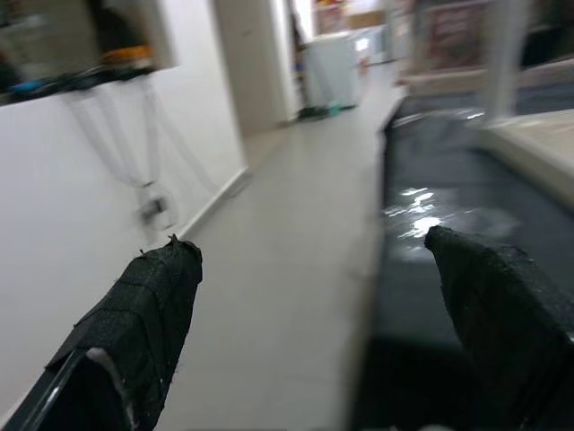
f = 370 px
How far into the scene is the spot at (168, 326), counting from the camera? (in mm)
Approximately 78 mm.

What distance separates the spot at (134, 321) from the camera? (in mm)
Somewhere near 67 mm.

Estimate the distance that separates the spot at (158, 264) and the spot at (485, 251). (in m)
0.072 m

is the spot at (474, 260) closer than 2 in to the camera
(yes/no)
no

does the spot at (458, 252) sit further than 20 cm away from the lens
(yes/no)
no

